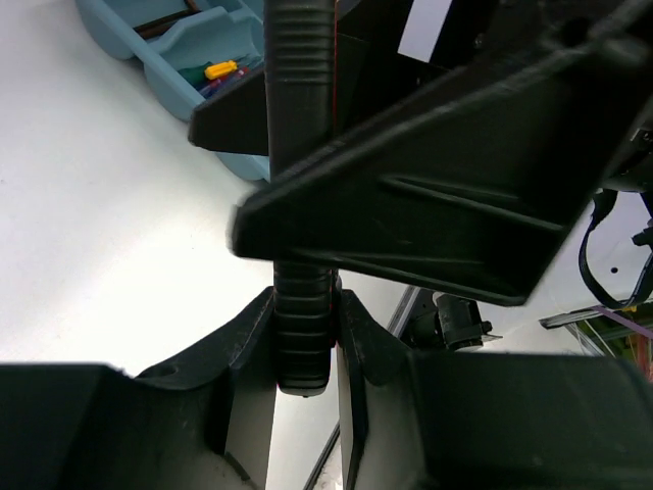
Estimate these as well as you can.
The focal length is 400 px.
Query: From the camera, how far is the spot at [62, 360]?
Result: 39.2 cm.
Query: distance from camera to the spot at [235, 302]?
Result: 51.0 cm.
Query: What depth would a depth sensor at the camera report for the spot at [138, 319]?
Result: 44.3 cm.
